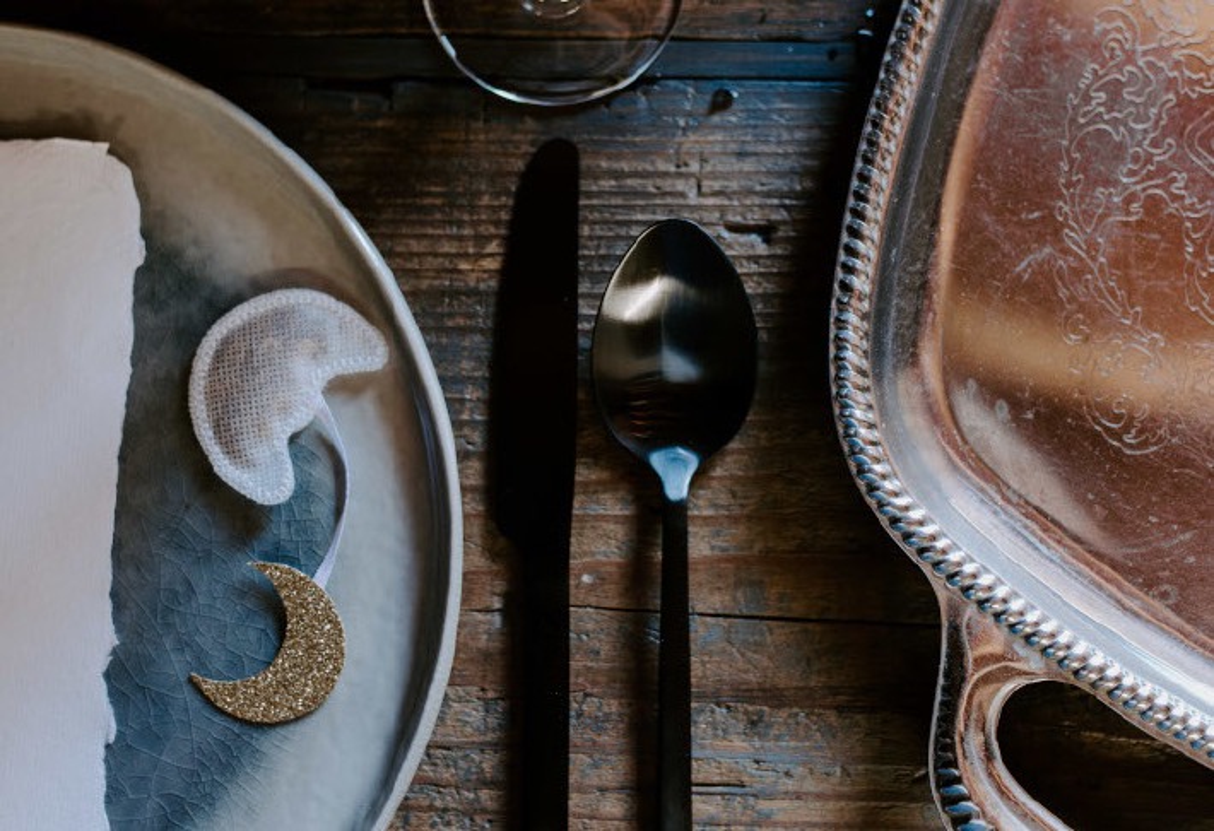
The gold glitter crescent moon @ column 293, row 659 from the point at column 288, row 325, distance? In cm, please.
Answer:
Somewhere around 8.8 cm.
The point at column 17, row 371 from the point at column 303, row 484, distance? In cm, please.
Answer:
Somewhere around 8.1 cm.
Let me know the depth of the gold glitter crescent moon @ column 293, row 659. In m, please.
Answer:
That's 0.429 m.
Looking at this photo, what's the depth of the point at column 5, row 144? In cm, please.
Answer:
It's about 43.6 cm away.
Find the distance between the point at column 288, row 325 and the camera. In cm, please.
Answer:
Somewhere near 43.5 cm.
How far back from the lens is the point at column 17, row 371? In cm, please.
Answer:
It's about 43.3 cm away.
